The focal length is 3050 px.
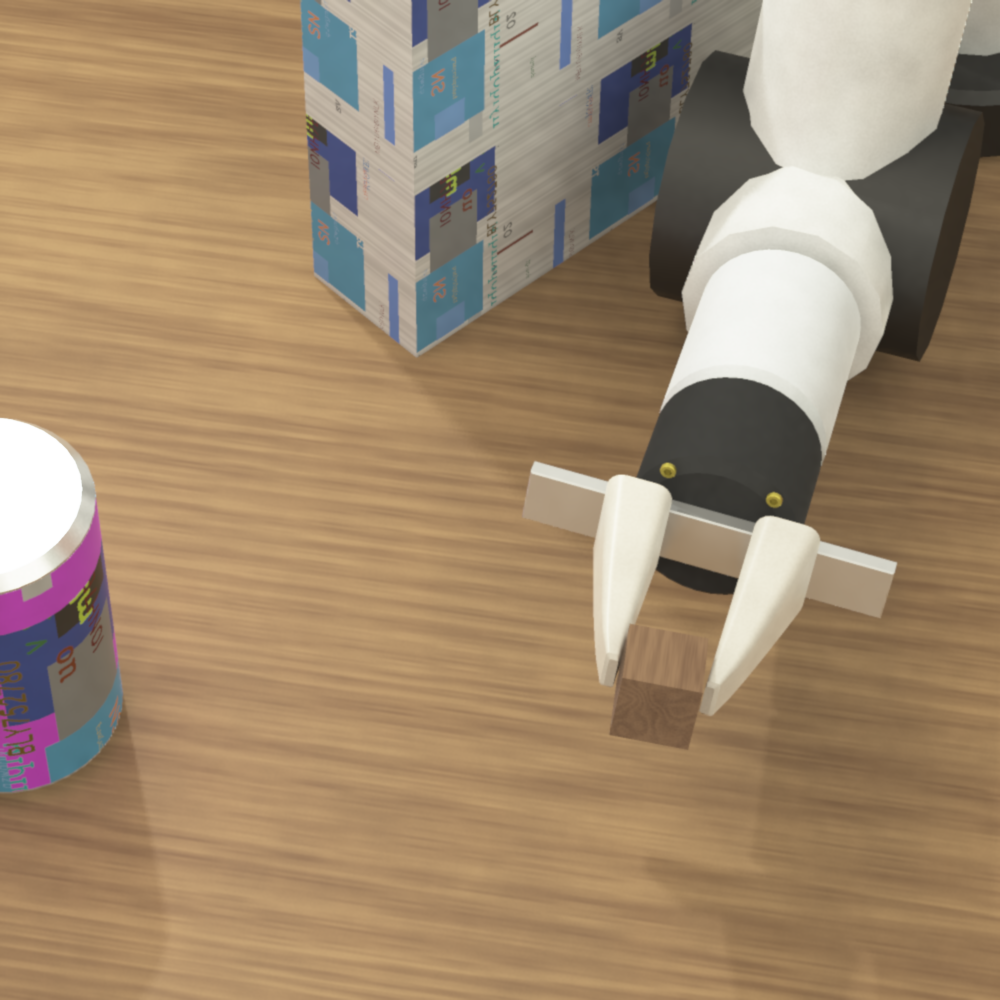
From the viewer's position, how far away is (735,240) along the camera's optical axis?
1.04 metres

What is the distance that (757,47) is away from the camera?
1063 millimetres

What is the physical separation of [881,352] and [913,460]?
55 mm

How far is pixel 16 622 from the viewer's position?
93.8cm

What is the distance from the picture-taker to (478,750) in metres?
1.02

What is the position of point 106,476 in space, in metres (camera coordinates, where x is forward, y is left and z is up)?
(1.097, 0.141, 0.008)

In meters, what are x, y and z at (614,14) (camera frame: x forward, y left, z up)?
(1.097, -0.041, 0.175)

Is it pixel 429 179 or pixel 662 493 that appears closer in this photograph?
pixel 662 493

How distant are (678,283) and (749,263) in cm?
6.8

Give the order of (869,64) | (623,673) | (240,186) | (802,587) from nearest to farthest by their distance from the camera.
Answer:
(623,673) < (802,587) < (869,64) < (240,186)

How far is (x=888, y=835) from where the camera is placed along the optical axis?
1.00m

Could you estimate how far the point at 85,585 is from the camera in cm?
95.3

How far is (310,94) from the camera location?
109.2 centimetres

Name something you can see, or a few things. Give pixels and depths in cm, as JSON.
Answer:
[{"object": "cube", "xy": [659, 686], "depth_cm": 88.7}]

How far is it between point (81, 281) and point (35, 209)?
4.5 centimetres

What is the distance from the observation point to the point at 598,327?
114.9 centimetres

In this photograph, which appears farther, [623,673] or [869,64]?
[869,64]

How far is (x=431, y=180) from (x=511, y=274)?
0.274 feet
